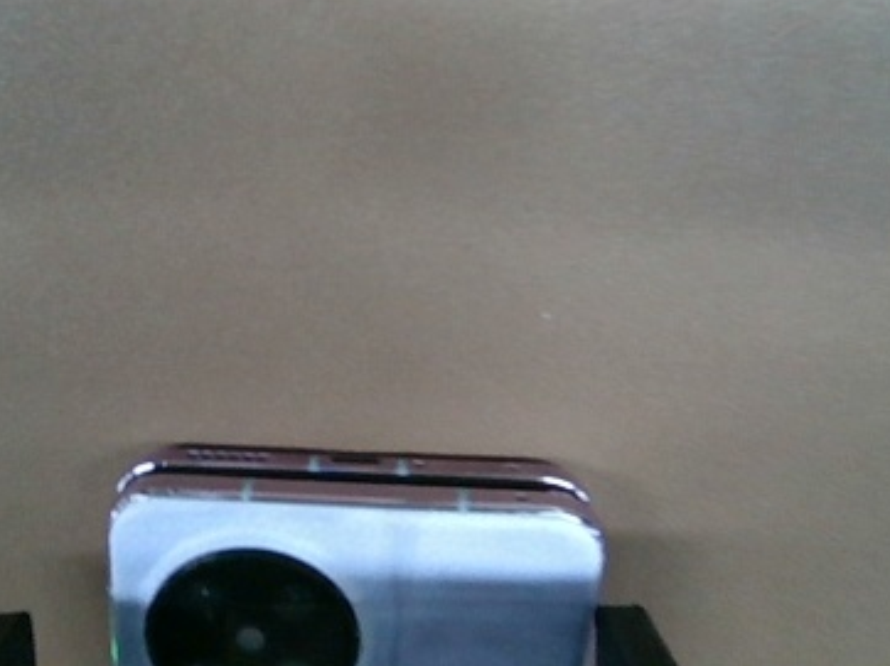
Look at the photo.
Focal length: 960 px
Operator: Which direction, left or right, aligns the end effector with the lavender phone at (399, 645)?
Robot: right
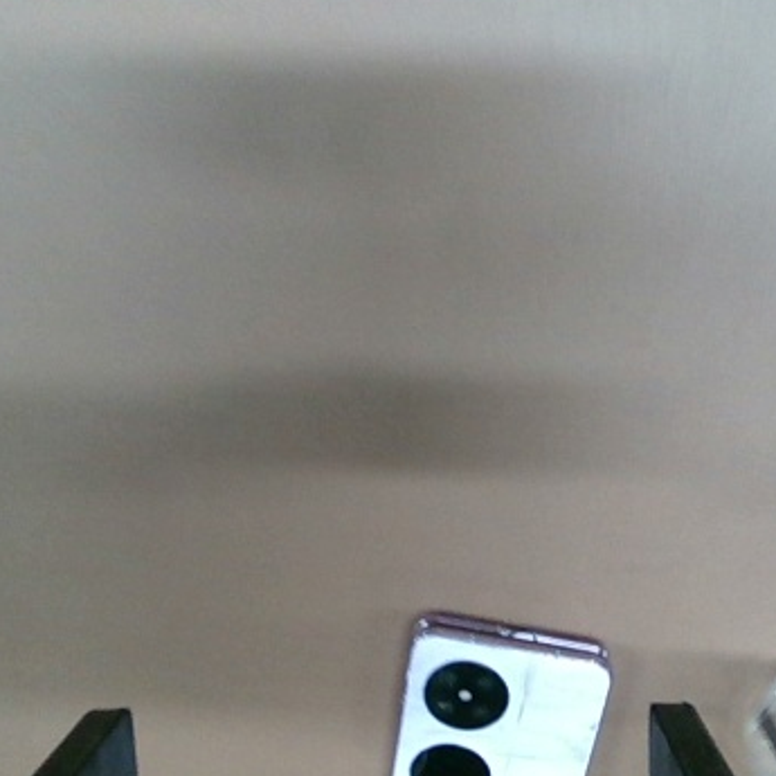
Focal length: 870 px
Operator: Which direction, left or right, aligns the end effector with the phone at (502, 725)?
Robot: right
